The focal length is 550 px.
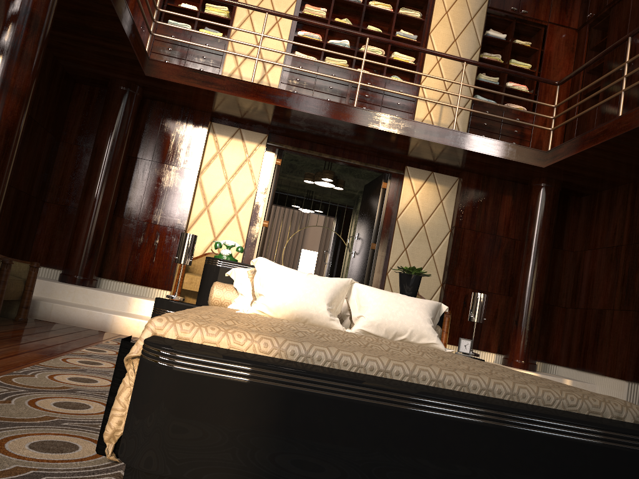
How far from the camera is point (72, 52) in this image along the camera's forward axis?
4700 millimetres

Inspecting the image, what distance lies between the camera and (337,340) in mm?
1777

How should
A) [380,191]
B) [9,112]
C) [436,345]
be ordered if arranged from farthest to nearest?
[380,191] > [9,112] > [436,345]

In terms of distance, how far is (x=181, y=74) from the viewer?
494cm

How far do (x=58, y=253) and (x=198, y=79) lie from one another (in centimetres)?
213

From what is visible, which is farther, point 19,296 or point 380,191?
point 380,191

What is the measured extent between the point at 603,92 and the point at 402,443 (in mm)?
5543

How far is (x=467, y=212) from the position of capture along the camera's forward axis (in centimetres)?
584

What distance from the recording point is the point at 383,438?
1.24 m

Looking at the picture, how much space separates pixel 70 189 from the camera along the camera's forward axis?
17.5 feet

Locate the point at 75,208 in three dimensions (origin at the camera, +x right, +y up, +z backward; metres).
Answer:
(-2.35, 0.30, -5.34)

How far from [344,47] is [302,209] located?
2367mm

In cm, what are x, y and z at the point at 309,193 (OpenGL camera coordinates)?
(-13, 65, -769)

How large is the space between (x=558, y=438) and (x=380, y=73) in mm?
5572

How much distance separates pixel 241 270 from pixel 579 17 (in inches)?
215

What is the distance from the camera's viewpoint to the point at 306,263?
299 inches

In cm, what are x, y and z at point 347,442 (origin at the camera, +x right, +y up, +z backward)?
(6, -45, -123)

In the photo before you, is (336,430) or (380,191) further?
(380,191)

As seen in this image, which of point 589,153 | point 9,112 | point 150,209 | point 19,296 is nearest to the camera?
point 9,112

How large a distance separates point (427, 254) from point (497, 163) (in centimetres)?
116

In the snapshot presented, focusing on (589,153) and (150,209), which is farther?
(150,209)

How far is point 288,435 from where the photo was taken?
3.99ft

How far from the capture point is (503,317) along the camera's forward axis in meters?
5.77
